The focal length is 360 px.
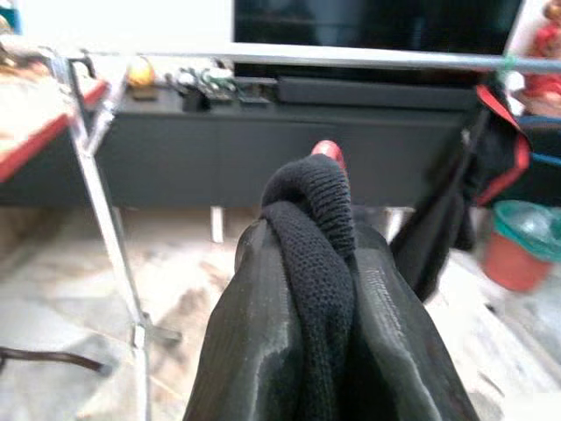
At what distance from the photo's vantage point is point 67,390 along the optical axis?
0.854 m

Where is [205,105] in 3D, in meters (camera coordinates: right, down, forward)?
(-0.263, -0.339, 1.153)

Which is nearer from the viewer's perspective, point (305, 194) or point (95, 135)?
point (305, 194)

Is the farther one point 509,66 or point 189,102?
point 189,102

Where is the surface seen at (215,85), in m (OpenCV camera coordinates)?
(-0.266, -0.465, 1.324)

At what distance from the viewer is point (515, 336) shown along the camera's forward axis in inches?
45.93

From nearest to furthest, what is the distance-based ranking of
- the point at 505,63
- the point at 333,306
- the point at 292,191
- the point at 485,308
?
the point at 333,306 → the point at 292,191 → the point at 505,63 → the point at 485,308

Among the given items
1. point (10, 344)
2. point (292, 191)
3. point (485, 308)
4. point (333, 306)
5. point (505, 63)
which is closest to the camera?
point (333, 306)

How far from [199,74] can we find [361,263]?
1.405 meters

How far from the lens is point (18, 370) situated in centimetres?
87.9

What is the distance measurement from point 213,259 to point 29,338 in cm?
59.2

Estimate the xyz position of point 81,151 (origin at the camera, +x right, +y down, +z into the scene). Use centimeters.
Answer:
(-31.6, -9.0, 54.0)

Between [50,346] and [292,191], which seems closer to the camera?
[292,191]

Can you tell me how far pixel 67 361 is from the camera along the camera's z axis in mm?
858

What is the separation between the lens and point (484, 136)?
55.1 centimetres

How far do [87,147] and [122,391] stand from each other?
0.641 metres

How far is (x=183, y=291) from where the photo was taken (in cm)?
117.3

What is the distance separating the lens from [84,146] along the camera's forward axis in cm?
54.0

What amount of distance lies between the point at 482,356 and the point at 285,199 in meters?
1.246

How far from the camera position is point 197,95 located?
3.702 ft

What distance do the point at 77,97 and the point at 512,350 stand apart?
1.329 m

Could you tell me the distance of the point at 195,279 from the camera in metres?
1.228

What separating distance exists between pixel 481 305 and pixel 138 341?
1.147 metres
